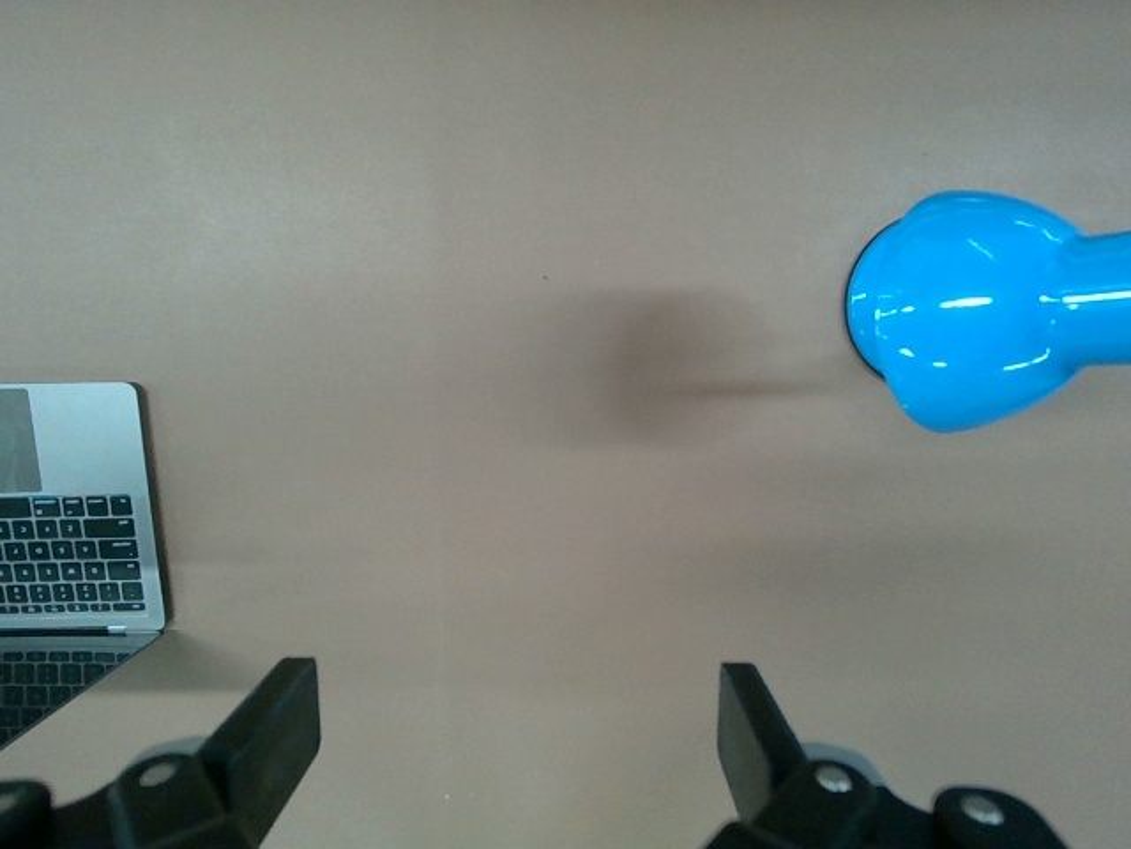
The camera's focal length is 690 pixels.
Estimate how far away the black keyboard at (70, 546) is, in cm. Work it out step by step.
True span ≈ 10.1 cm
Edges: (70, 495), (72, 612)
Span in pixels = √((72 - 70)² + (612 - 495)²) = 117 px
Distance = focal length × true span / span in pixels = 690 × 10.1 / 117 = 59.6 cm
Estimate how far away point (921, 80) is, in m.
0.521
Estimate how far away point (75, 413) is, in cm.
54.0
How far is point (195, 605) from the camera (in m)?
0.578
